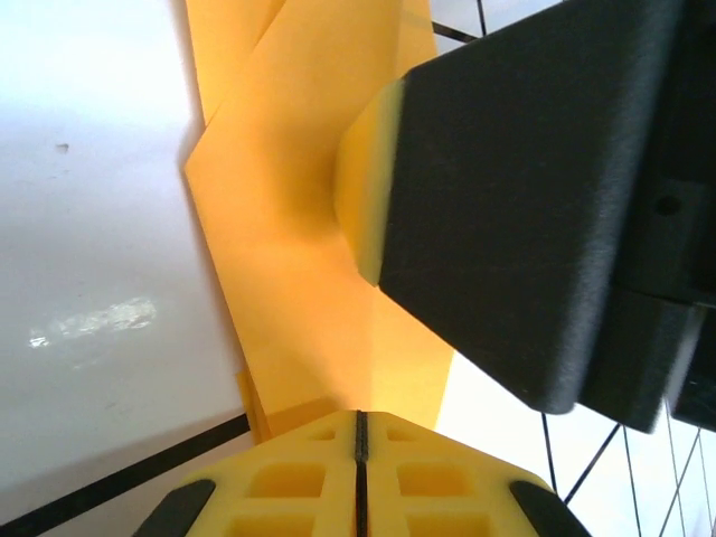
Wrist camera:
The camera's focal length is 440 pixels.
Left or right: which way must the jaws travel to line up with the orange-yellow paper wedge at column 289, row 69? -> From what I can see, left.
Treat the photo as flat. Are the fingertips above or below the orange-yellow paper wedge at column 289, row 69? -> The fingertips appear below the orange-yellow paper wedge at column 289, row 69 in the photo.
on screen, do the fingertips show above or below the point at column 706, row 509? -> The fingertips appear above the point at column 706, row 509 in the photo.
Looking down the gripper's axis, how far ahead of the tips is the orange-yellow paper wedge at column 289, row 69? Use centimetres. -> 5cm forward.
